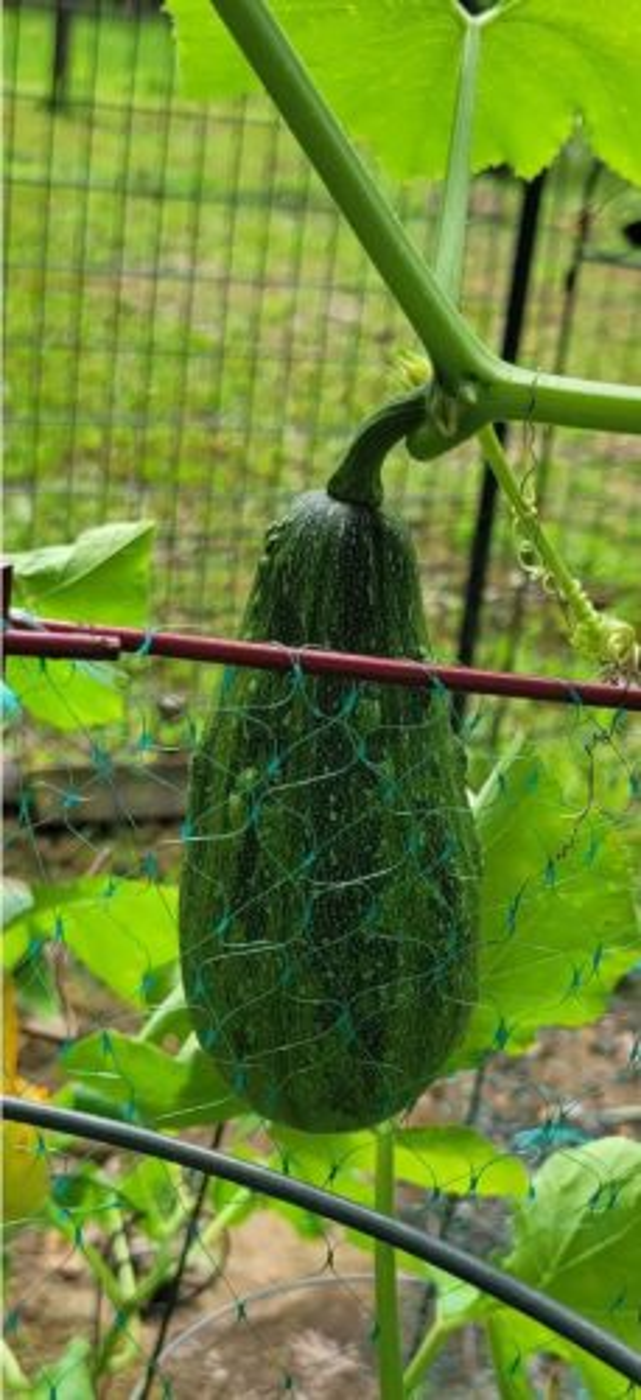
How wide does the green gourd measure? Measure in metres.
0.10m.
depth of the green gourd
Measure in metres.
1.17m.
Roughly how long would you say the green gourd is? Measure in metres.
0.26m.
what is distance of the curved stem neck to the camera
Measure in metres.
1.15m.
